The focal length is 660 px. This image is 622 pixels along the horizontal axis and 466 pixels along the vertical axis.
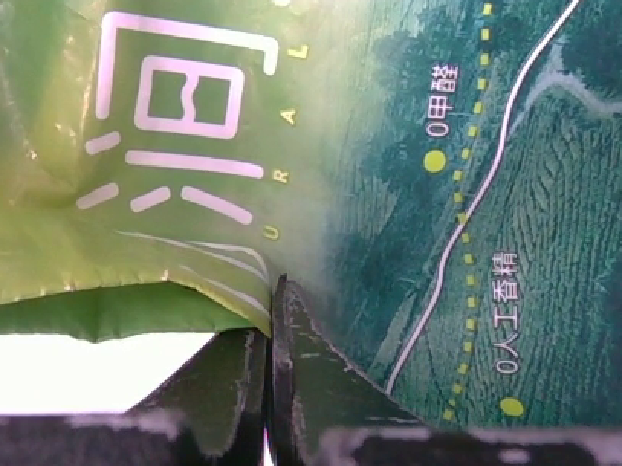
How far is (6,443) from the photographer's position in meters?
0.033

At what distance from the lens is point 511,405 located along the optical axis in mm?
136

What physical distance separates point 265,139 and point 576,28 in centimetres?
6.7

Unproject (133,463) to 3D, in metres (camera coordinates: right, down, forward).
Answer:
(-0.009, 0.011, 0.032)

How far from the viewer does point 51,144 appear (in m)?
0.135

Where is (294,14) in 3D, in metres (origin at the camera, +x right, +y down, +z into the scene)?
(-0.004, -0.046, 0.136)

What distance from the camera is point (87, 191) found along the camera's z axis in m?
0.135

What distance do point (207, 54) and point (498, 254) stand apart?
7.2 cm

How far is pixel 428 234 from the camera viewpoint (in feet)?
0.449

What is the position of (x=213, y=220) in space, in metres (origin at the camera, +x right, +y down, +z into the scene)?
(-0.021, -0.003, 0.138)

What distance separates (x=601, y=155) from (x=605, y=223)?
0.014 metres

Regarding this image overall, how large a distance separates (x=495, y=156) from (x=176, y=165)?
0.065 meters

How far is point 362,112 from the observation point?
137 millimetres

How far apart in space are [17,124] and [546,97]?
11.0 cm

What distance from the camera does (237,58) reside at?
0.136m

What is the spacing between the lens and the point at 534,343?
0.443 feet

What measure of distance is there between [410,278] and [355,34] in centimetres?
5.2

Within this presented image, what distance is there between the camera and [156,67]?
132 mm
